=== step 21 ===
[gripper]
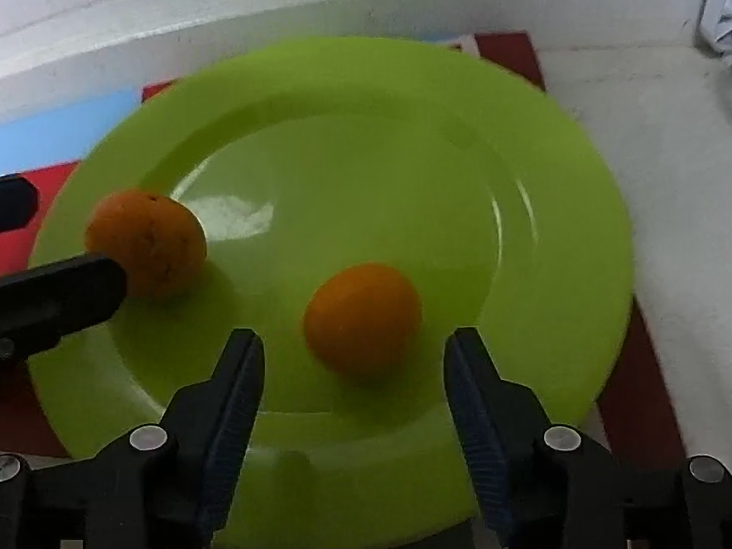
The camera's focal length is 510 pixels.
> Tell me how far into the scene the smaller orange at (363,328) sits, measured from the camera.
5.1 in.
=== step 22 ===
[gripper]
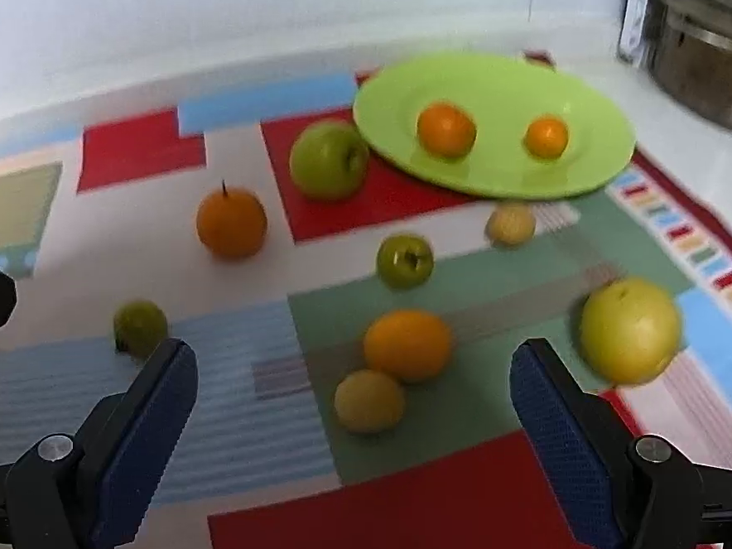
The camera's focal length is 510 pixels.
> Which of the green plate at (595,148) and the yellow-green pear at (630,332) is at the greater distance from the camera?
The green plate.
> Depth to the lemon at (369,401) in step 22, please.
7.5 in.
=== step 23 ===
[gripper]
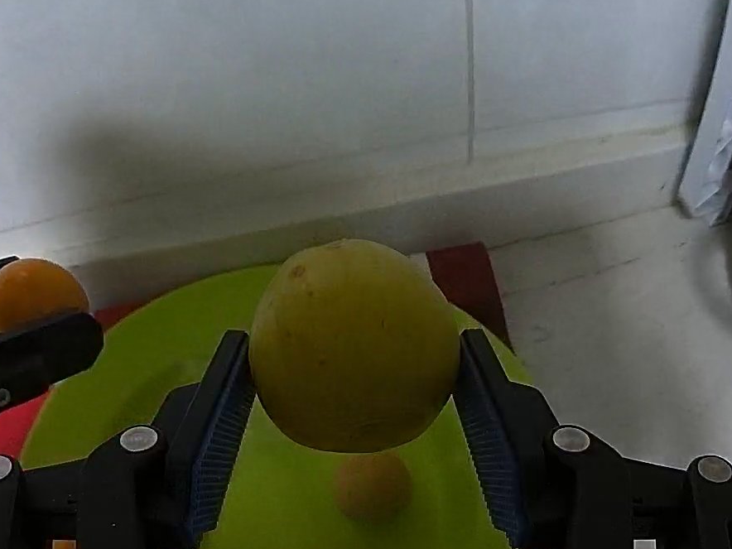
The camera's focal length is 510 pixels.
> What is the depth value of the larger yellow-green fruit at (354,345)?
3.6 in.
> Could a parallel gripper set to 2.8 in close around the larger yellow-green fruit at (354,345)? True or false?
True.
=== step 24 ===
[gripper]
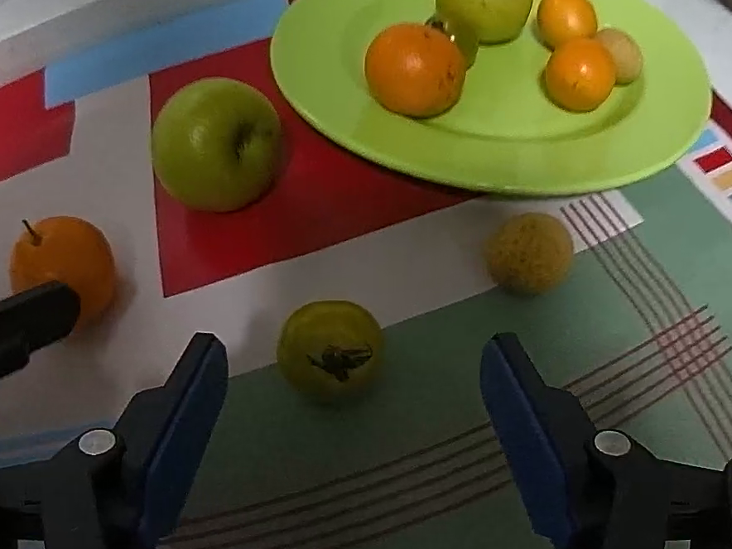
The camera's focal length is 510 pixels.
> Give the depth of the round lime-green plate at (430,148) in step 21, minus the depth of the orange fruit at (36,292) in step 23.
2.9 in.
